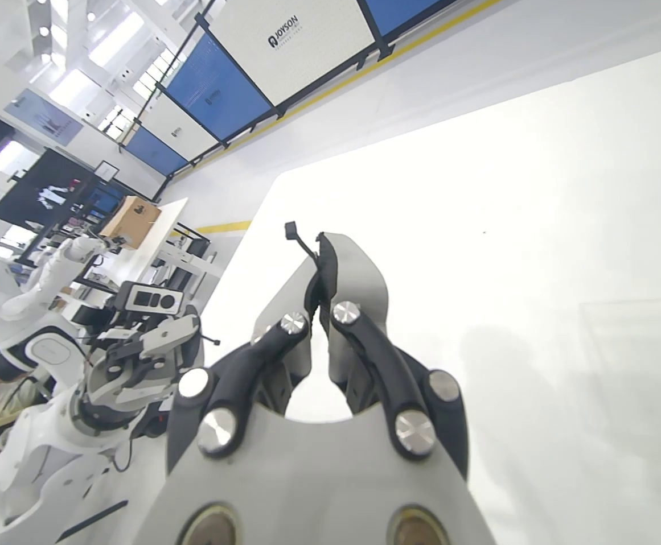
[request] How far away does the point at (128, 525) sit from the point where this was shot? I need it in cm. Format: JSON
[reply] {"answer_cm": 141}
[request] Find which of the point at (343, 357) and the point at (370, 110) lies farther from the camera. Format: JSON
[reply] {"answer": "point at (370, 110)"}
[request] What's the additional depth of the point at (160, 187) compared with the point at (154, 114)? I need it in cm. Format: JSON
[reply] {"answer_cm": 118}
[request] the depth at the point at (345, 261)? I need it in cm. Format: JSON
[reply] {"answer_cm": 11}
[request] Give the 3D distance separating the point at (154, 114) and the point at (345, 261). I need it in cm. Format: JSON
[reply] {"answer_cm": 475}
